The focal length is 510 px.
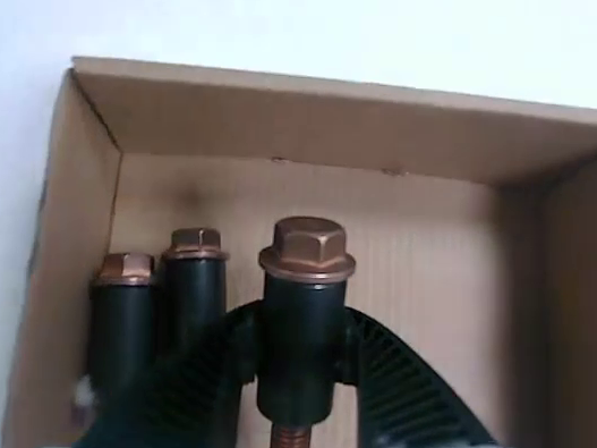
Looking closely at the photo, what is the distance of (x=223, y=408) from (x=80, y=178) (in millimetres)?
74

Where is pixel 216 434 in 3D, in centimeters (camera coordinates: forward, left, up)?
(8.8, 1.4, -3.6)

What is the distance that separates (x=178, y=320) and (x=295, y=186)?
0.057 meters

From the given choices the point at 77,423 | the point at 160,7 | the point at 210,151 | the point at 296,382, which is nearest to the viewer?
the point at 296,382

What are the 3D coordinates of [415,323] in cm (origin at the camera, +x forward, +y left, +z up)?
(16.4, -3.8, -3.2)

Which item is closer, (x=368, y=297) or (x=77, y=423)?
(x=77, y=423)

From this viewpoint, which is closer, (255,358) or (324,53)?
(255,358)

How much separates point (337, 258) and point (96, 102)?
72 mm

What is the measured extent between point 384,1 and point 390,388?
148mm

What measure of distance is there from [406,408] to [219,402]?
0.034 meters

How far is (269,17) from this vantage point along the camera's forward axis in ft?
0.601

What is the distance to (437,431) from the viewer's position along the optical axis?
0.084 metres

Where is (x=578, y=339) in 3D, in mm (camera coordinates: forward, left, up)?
(150, -84, -35)

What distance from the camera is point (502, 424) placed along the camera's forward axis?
6.28 inches

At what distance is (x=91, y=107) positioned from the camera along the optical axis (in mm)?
136

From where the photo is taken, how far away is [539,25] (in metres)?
0.195

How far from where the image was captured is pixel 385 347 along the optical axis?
111 millimetres

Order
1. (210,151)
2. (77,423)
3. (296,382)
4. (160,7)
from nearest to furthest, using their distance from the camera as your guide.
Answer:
(296,382) < (77,423) < (210,151) < (160,7)

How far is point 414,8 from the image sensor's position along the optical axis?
191 millimetres

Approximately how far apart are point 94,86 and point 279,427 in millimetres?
92

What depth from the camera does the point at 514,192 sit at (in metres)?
0.175

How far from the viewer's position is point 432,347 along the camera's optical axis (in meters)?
0.163

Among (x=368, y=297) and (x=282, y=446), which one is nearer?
(x=282, y=446)
